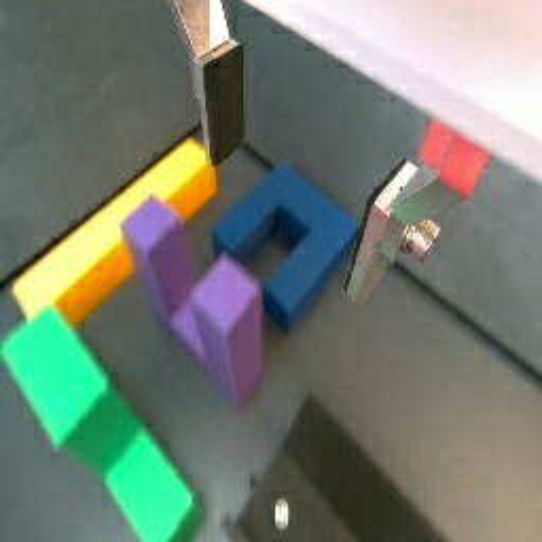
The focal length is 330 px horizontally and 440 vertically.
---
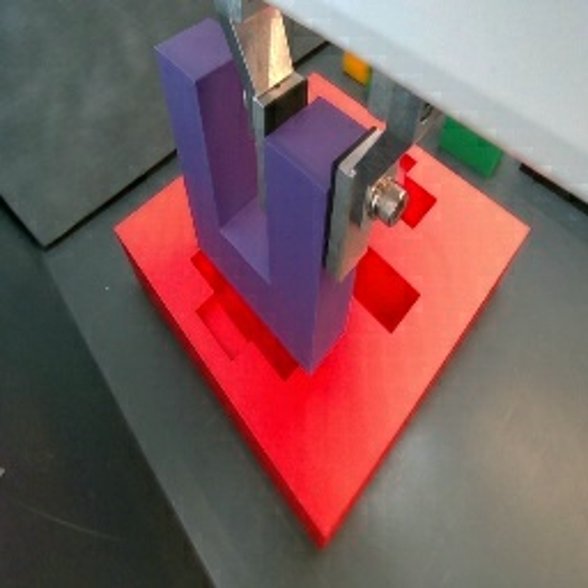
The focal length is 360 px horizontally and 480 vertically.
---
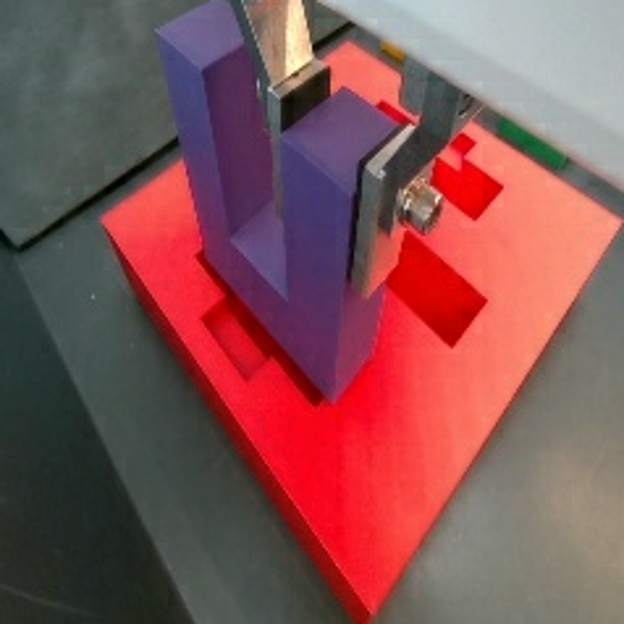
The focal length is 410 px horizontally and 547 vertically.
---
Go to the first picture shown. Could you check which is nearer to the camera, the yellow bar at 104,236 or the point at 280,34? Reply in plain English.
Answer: Of the yellow bar at 104,236 and the point at 280,34, the lower depth value goes to the yellow bar at 104,236.
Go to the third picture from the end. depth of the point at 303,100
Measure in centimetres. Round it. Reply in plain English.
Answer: The z-distance from the camera to the point at 303,100 is 35 cm.
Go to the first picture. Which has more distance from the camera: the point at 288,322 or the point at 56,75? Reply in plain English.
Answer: When the point at 56,75 and the point at 288,322 are compared by camera distance, the farther is the point at 56,75.
